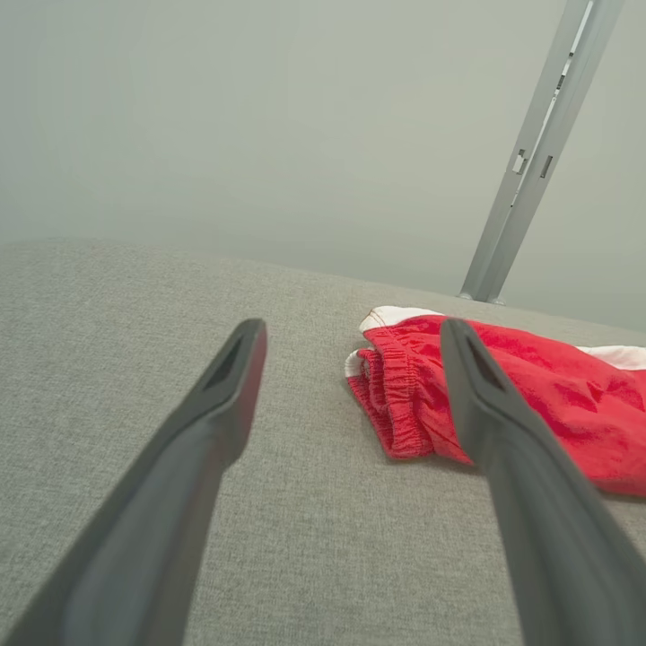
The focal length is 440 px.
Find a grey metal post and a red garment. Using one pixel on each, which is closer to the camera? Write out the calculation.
Grey metal post: pixel (587, 23), depth: about 59.1 cm
Red garment: pixel (642, 423), depth: about 27.8 cm
Compare the depths: 27.8 < 59.1
Closer: red garment
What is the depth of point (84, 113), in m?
0.656
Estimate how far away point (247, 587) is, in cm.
18.7
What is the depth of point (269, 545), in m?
0.203
